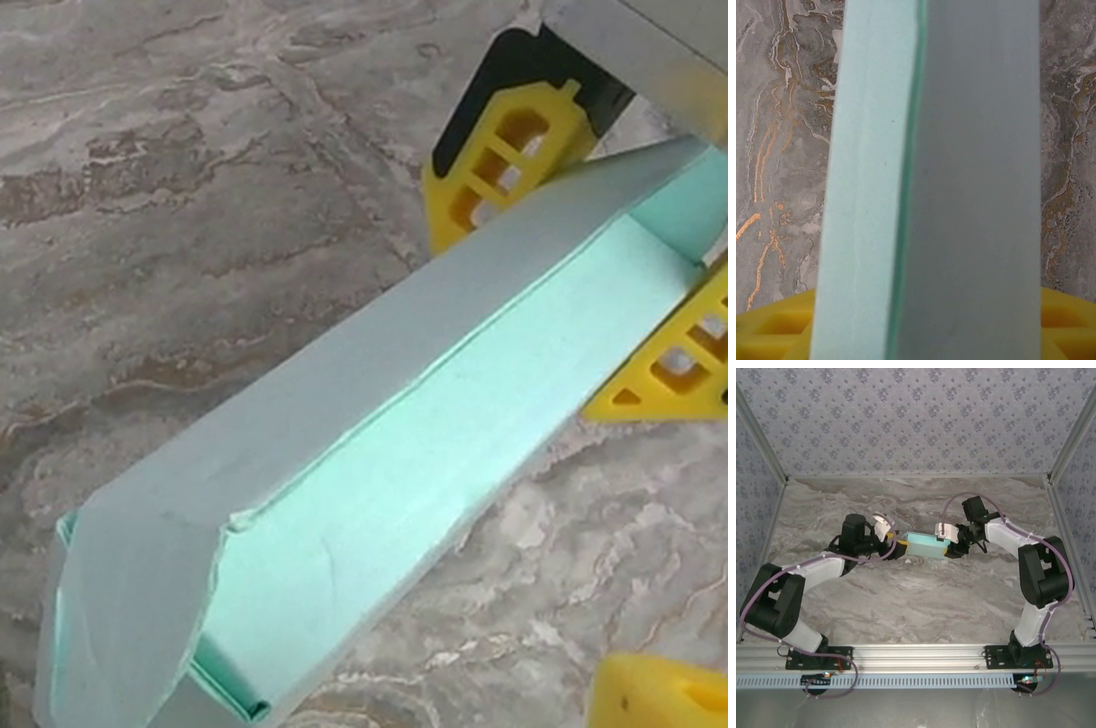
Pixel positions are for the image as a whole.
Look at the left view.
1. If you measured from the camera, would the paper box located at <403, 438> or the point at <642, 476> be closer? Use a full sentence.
Of the paper box located at <403, 438> and the point at <642, 476>, the shallower in depth is the paper box located at <403, 438>.
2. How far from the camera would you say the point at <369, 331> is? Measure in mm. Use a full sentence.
Seen from the camera, the point at <369, 331> lies at a depth of 165mm.
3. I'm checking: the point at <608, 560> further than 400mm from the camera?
Nope.
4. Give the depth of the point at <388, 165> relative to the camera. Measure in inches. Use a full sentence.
Looking through the camera, the point at <388, 165> is about 15in away.
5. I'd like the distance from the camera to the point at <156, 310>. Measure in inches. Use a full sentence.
The range from the camera to the point at <156, 310> is 12in.
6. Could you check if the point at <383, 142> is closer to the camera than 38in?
Yep.
